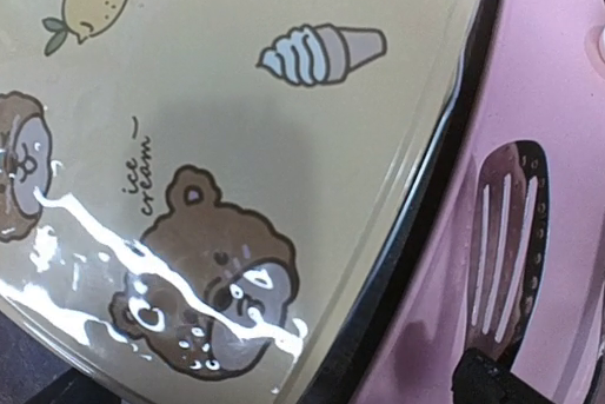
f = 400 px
pointing at the pink rectangular tray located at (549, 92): required horizontal and vertical move
Report lengths in mm. Tell me briefly. Answer: Go 99mm to the right and 62mm up.
pointing at the lid located at (206, 80): required horizontal and vertical move
Report lengths in mm. Tell me briefly. Answer: Go 16mm to the left and 71mm up.
How far forward must the end effector still travel before its fingertips draw level with the lid located at (206, 80)? Report lengths in mm. Tell me briefly. Answer: Close to 15mm.
How far ahead of your fingertips is the pink rectangular tray, counting only the way the gripper faces? Report lengths in mm. Tell me briefly. Answer: Approximately 63mm.
